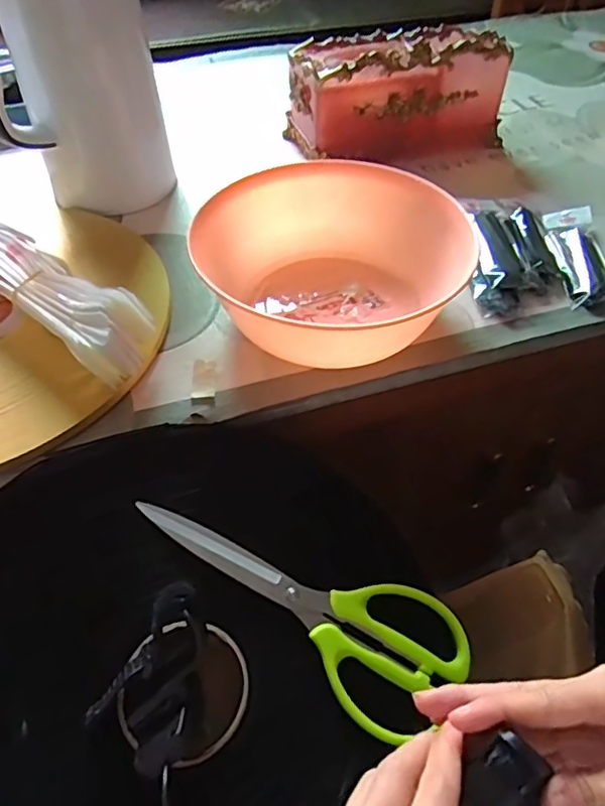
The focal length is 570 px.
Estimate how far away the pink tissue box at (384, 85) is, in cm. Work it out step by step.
Edges: (288, 96), (507, 76)
Real size across the view ≈ 28.8 cm
Size in pixels = √((507 − 288)² + (96 − 76)²) = 220 px
Depth = focal length × real size ÷ size in pixels = 570 × 28.8 ÷ 220 = 74.6 cm
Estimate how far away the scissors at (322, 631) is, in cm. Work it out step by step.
Edges: (146, 503), (396, 747)
Real size across the view ≈ 23.9 cm
Size in pixels = √((396 − 146)² + (747 − 503)²) = 349 px
Depth = focal length × real size ÷ size in pixels = 570 × 23.9 ÷ 349 = 39.0 cm
